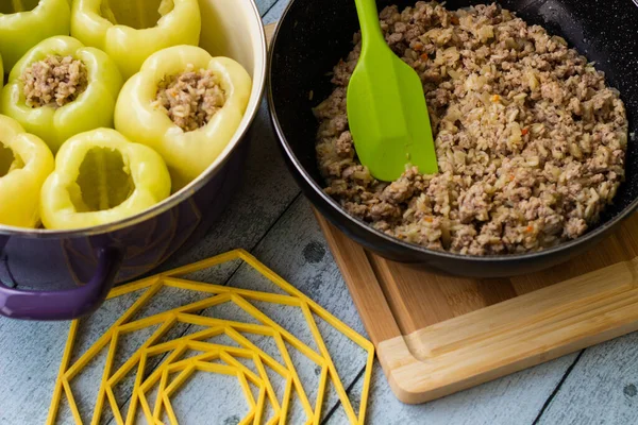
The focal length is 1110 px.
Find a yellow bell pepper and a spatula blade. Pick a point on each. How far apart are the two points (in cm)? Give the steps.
Yellow bell pepper: pixel (164, 129), depth ≈ 62.1 cm
Spatula blade: pixel (389, 117), depth ≈ 67.4 cm
Offset in the image plane ≈ 13.0 cm
Depth offset = 67.4 - 62.1 = 5.3 cm
Straight-line distance = √(offset in the image plane² + depth offset²) = √(13.0² + 5.3²) = 14.0 cm
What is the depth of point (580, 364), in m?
0.655
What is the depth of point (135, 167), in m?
0.605
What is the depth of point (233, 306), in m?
0.665
